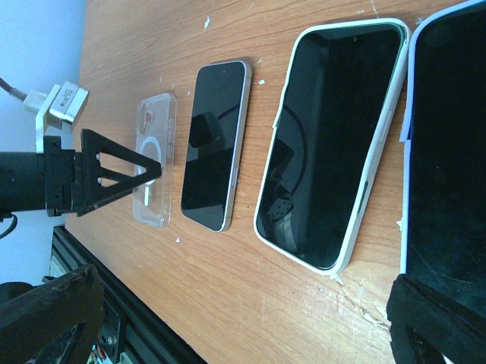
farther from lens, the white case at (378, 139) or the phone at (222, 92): the phone
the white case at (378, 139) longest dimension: 15.1 centimeters
